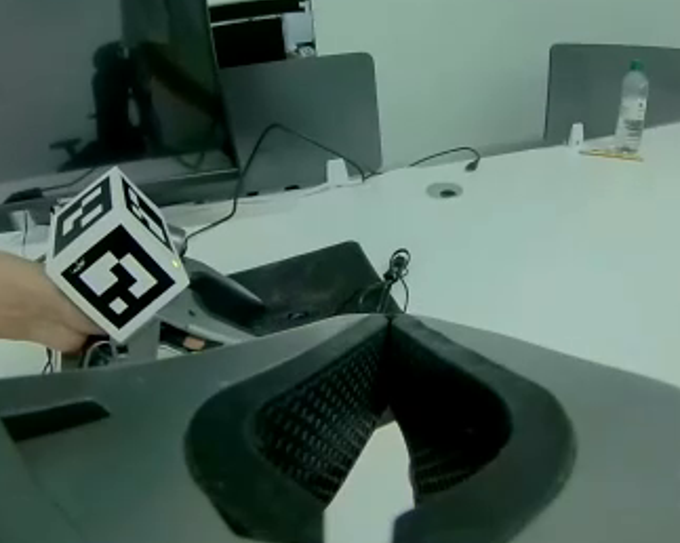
How far away from the viewer does point (375, 184) sit?
a) 41 centimeters
b) 90 centimeters
c) 61 centimeters
c
How far away from the viewer does point (291, 108) sit?
a) 26 centimeters
b) 52 centimeters
b
How far away from the viewer does point (333, 133) sit?
a) 55 centimeters
b) 31 centimeters
c) 10 centimeters
d) 17 centimeters
a
How far away from the viewer does point (361, 344) sit?
a) 34 centimeters
b) 10 centimeters
c) 19 centimeters
b
How far away from the viewer does point (405, 102) sit?
a) 29 centimeters
b) 129 centimeters
c) 78 centimeters
d) 48 centimeters
c
How far away from the viewer does point (116, 257) sit?
a) 10 centimeters
b) 35 centimeters
c) 18 centimeters
c
